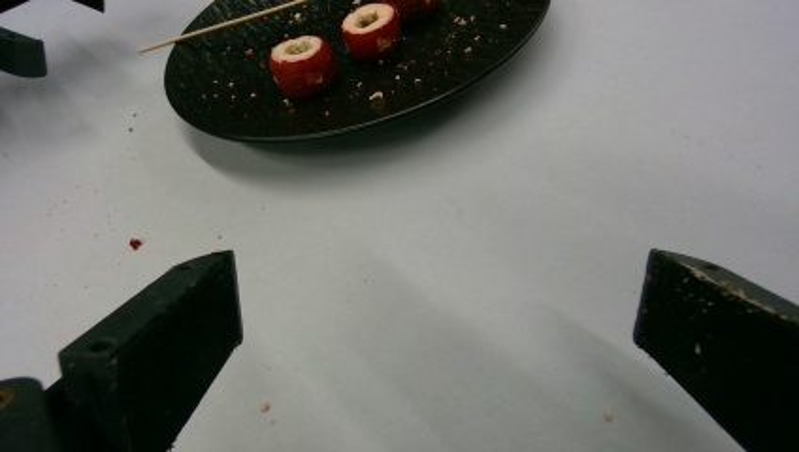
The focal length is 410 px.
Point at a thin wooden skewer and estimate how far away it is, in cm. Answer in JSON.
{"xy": [225, 23], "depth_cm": 25.3}
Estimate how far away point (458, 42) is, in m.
0.197
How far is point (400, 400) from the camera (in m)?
0.118
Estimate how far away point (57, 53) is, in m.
0.333
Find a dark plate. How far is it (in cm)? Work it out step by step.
Location: (225, 98)
Edge pixels: (167, 99), (537, 25)
Size in pixels = √((537 − 167)² + (99 − 25)²) = 377 px
Real size ≈ 17.9 cm
Distance from the camera = focal length × real size ÷ size in pixels = 410 × 17.9 ÷ 377 = 19.5 cm
